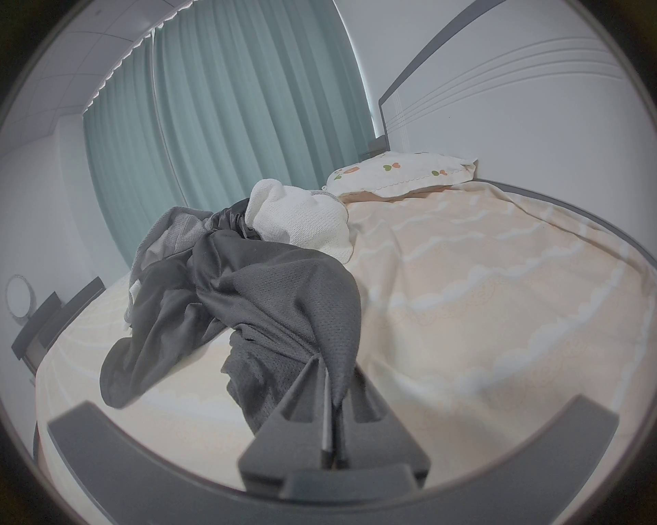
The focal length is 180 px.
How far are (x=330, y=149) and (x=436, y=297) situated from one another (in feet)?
4.662

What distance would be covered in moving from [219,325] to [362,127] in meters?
1.523

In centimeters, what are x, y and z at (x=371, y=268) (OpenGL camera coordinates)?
(4.7, -0.6, -18.7)

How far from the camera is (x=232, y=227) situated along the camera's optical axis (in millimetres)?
243

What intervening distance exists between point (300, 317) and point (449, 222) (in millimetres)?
263

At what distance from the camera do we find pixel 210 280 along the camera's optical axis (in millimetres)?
176

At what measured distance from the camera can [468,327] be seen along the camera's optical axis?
0.324 ft

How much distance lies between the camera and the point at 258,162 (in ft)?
4.022

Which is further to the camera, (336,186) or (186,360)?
(336,186)

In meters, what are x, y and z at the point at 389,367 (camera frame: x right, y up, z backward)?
(0.038, -0.064, -0.096)

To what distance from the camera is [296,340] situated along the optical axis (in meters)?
0.111

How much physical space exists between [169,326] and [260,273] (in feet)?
0.443

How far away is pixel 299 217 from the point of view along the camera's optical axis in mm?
217

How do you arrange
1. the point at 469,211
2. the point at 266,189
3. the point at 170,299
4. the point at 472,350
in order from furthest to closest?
the point at 469,211 > the point at 266,189 > the point at 170,299 > the point at 472,350

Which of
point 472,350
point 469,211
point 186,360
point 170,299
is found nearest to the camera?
point 472,350

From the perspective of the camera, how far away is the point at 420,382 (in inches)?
3.23

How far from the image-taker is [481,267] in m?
0.142

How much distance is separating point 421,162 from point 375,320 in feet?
1.545

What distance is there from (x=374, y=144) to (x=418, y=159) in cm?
85.7

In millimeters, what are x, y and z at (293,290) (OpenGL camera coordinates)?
(-24, -19, -122)

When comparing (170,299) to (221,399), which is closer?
(221,399)

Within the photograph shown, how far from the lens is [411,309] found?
12.8 cm

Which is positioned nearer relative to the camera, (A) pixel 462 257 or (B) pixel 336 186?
(A) pixel 462 257
